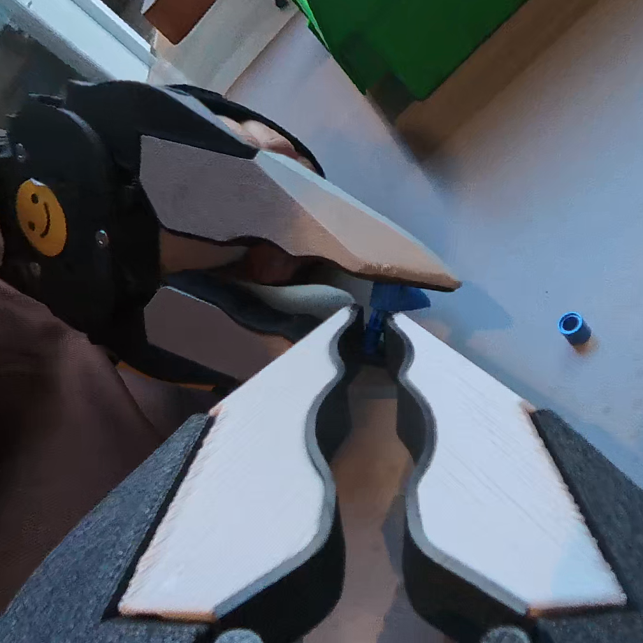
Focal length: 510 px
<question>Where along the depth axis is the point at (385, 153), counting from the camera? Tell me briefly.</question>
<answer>Maybe 27.1 cm.</answer>
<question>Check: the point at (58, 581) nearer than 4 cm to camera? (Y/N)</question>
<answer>N</answer>
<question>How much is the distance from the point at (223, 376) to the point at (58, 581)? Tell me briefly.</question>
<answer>Around 10.5 cm, point to point.</answer>
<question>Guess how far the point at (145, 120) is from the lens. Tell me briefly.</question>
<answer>That's 16.1 cm.</answer>
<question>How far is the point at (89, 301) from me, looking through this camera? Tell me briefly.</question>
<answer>19.0 cm.</answer>
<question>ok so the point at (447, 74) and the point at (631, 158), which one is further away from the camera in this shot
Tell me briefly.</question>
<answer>The point at (447, 74) is more distant.</answer>
